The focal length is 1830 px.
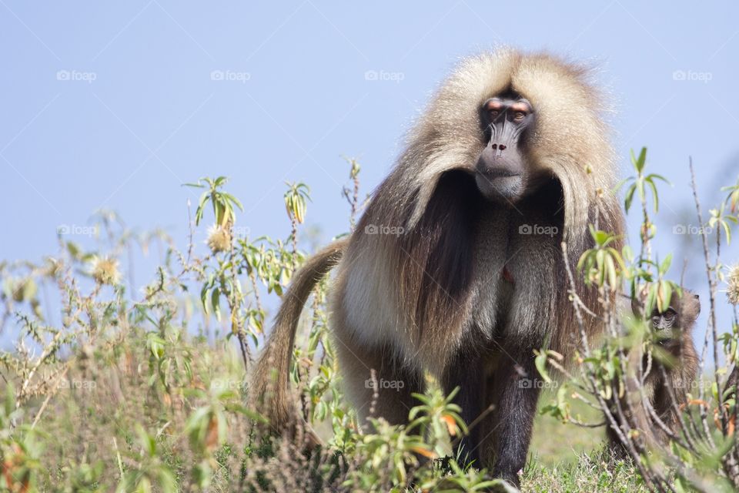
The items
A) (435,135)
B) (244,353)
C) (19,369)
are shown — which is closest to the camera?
(435,135)

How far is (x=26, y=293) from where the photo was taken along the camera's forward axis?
10.6 meters

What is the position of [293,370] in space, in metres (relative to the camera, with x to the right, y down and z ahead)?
(-0.48, 0.80, 11.73)

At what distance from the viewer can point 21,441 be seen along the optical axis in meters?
6.29

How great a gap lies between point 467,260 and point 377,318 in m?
0.98

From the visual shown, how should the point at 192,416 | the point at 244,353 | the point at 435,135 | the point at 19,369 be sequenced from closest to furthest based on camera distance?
the point at 192,416 < the point at 435,135 < the point at 19,369 < the point at 244,353

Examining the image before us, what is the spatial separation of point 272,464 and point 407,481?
0.55m

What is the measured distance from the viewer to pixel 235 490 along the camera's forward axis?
280 inches

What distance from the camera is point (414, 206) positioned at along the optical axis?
8.60 m

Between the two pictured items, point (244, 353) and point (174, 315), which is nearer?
point (174, 315)

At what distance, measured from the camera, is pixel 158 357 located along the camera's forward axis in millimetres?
9133

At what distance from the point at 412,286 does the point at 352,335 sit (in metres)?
1.53

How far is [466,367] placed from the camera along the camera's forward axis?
928cm

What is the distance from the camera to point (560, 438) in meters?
17.3

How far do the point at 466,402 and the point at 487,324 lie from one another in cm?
45

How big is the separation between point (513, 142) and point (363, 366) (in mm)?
2333

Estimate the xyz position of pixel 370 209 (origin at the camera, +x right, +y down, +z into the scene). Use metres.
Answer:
(0.01, -0.19, 9.38)

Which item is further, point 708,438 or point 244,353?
point 244,353

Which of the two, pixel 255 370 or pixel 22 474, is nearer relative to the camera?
pixel 22 474

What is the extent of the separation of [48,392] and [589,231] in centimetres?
309

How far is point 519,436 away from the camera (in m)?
8.88

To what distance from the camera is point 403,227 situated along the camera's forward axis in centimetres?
873

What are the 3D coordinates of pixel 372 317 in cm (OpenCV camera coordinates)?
(2, 38, 968)
